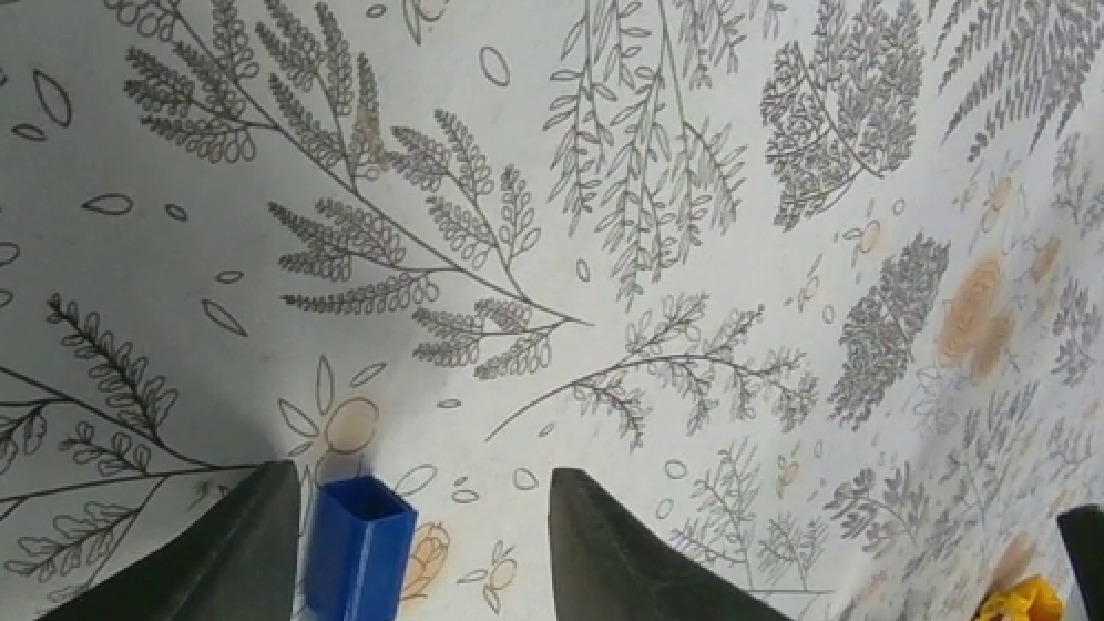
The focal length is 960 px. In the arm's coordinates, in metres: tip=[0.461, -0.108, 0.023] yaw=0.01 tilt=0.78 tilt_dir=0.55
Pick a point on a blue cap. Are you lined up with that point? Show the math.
Blue cap: pixel (362, 515)
Where the gripper would land if lowered vertically: (364, 439)
Error right in the image: about -0.008 m
Error up in the image: about -0.006 m
Image right, in the arm's axes = (cos(yaw), sin(yaw)) = (cos(0.01), sin(0.01)) = (1.000, 0.010)
Image up, in the arm's axes = (-sin(yaw), cos(yaw)) = (-0.010, 1.000)
Move = error right * image right + error up * image up = -0.008 * (1.000, 0.010) + (-0.006) * (-0.010, 1.000) = (-0.008, -0.006) m
Goal = tip + move = (0.461, -0.108) + (-0.008, -0.006) = (0.453, -0.114) m
Length of the move = sqrt((-0.008)^2 + (-0.006)^2) = 0.010 m
Lined up (within 0.02 m)? 0.010 < 0.02, so yes
